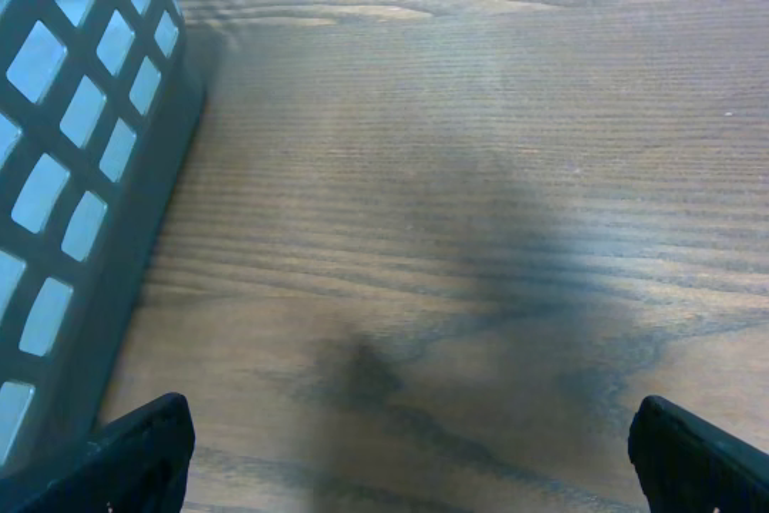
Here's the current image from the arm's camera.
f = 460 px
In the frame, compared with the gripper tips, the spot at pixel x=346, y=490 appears lower.
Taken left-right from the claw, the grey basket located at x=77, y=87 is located 117 mm left.
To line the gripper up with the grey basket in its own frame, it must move 55 mm up.
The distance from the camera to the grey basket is 163 mm.
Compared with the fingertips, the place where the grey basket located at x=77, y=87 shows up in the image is higher.
